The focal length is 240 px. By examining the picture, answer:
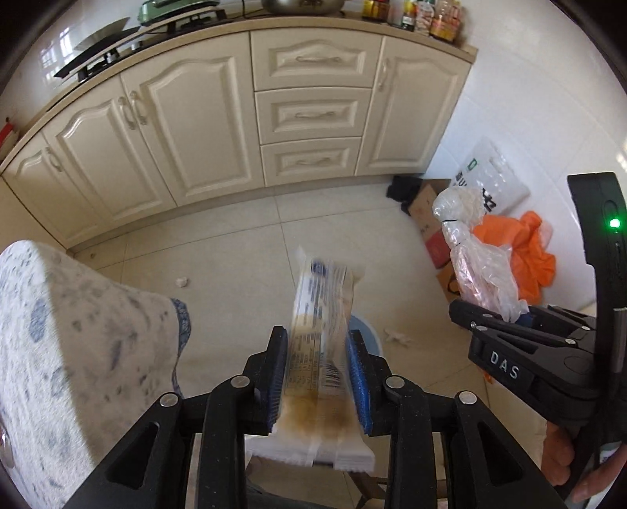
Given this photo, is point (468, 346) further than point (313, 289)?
Yes

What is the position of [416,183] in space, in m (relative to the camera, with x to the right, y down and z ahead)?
(0.462, -0.417, 1.004)

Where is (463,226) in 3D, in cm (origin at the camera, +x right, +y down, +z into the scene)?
(11.7, -3.8, 16.6)

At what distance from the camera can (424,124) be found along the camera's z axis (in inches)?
31.15

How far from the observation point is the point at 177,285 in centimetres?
81.1

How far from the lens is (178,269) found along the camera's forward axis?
837 millimetres

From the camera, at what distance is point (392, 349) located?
0.766 meters

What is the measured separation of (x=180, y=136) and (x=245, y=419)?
84.6 cm

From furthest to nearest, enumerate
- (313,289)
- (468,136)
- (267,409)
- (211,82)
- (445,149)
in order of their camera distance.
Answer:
(445,149), (468,136), (211,82), (313,289), (267,409)

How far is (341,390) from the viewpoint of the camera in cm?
10.1

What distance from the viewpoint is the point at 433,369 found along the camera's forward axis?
73.8 cm

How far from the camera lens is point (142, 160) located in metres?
0.628

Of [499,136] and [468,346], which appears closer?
[499,136]

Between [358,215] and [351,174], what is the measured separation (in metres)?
0.187

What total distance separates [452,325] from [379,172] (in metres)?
0.724

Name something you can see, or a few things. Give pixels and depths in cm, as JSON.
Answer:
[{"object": "small white crumpled scrap", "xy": [181, 281], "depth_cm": 81.2}, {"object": "stained snack wrapper", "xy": [318, 341], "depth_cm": 11.2}]

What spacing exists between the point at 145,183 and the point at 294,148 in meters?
0.582

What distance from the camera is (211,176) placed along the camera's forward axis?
31.98 inches
